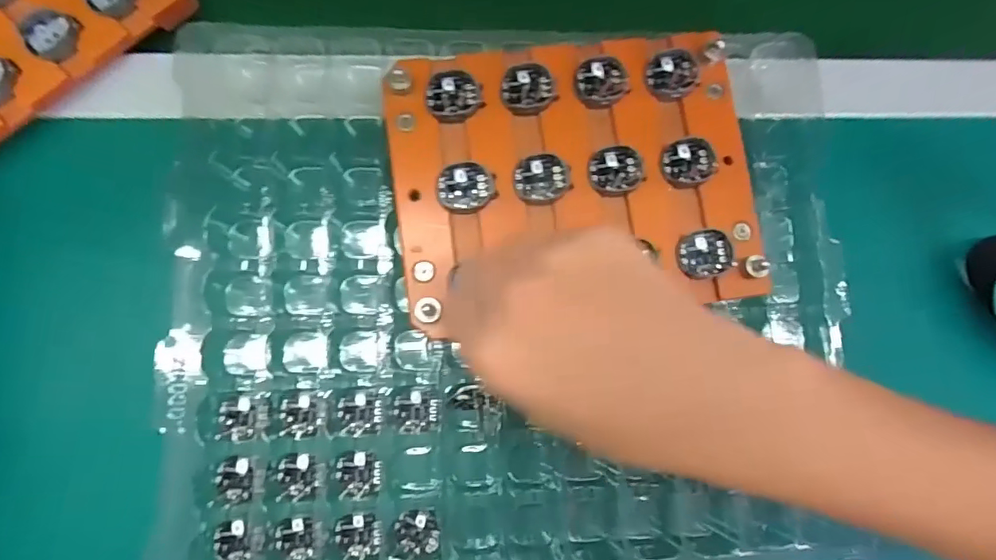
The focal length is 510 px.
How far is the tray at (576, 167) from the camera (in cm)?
27.3
